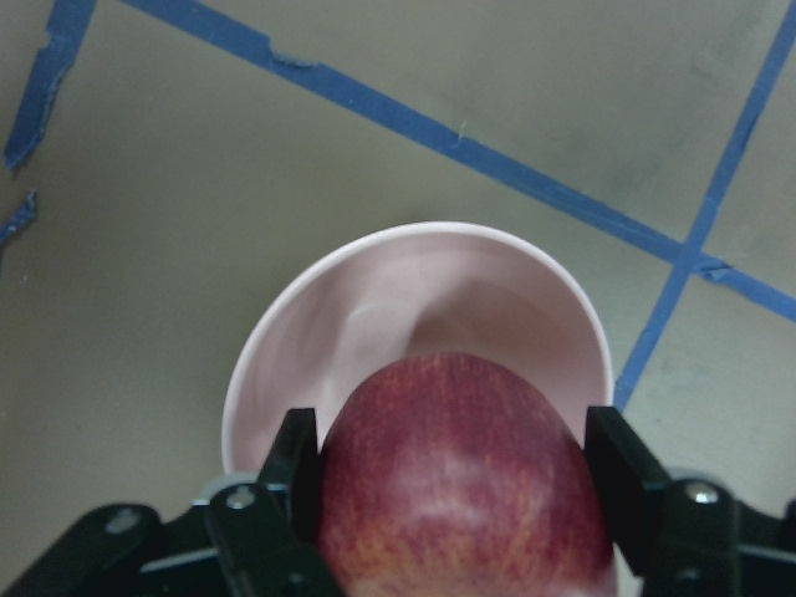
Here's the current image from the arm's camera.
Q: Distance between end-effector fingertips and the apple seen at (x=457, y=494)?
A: The gap is 0.037 m.
